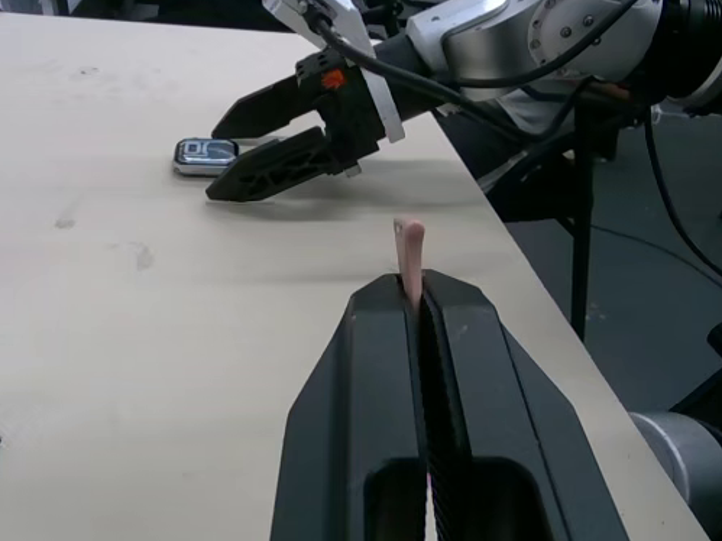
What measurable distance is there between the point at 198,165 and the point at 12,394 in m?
0.175

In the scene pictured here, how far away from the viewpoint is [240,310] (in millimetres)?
265

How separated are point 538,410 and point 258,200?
28.9cm

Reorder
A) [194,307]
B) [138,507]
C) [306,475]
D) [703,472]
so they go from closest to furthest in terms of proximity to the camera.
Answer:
[306,475] < [138,507] < [194,307] < [703,472]

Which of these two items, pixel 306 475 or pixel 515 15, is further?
pixel 515 15

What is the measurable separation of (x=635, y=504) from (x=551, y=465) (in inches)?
7.06

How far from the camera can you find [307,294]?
280 mm

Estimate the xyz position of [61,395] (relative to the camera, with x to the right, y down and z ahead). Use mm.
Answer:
(-113, 47, 217)

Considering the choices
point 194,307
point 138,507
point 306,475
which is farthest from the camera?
point 194,307

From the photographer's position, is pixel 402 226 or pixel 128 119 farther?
pixel 128 119

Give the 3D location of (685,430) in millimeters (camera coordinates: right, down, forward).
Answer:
(200, 98, 350)

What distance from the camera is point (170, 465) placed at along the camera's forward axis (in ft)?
0.656

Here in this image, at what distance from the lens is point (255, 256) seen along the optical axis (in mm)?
298

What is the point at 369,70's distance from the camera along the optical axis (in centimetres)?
28.5

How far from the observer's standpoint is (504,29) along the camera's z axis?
29.9cm

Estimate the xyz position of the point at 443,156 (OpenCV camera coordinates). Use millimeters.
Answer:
(61, -85, 421)

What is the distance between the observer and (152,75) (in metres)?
0.477

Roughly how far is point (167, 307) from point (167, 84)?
0.910ft

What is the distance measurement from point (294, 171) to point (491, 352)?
27.1 centimetres

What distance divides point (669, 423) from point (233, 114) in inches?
13.24

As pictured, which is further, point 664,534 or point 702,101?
point 702,101

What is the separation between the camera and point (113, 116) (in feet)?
1.343

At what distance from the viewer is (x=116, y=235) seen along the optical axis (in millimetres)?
299
